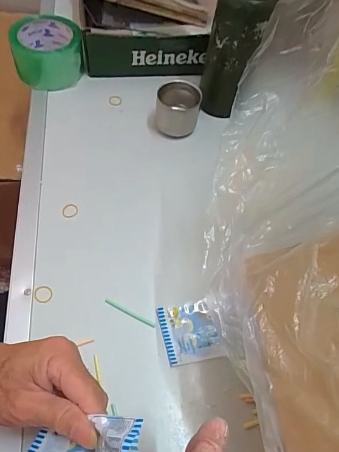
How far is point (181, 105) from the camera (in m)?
0.475
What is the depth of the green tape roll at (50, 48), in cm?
53.4
